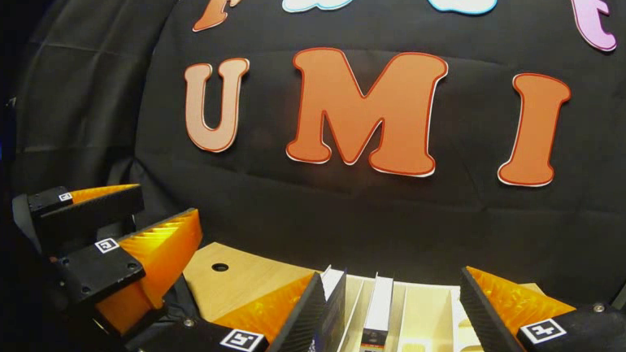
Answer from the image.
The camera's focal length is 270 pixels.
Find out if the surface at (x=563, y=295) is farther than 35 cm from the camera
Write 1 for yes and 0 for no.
1
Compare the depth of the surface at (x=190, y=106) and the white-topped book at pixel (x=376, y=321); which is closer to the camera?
the white-topped book at pixel (x=376, y=321)
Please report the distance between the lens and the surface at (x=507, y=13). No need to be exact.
15 in
